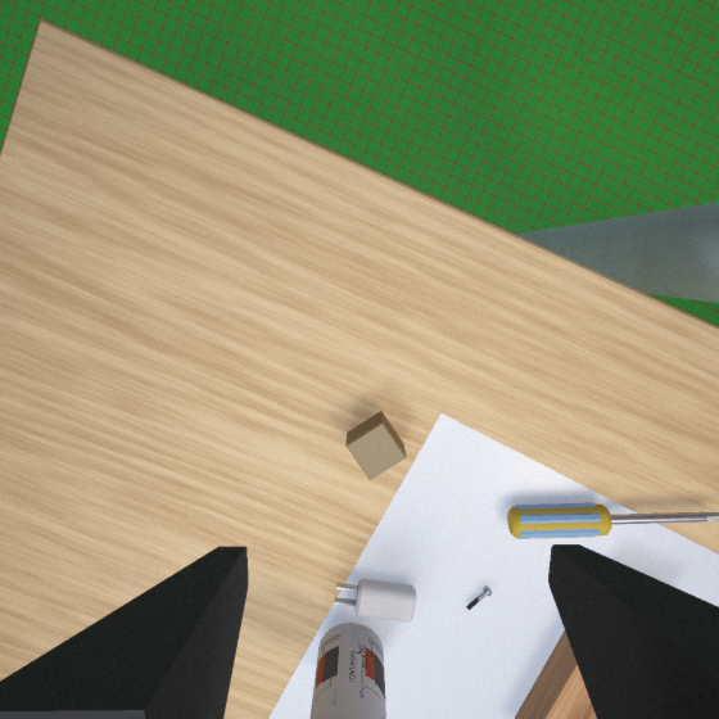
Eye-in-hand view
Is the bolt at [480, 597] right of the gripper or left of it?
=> Looks like right.
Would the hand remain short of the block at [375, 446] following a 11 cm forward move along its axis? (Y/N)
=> Y.
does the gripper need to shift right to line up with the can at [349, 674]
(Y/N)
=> N.
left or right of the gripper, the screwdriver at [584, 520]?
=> It's right for the screwdriver at [584, 520].
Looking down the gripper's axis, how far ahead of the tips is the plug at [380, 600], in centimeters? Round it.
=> Close to 26 cm.
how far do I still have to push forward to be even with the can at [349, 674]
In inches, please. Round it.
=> 9 in or so.
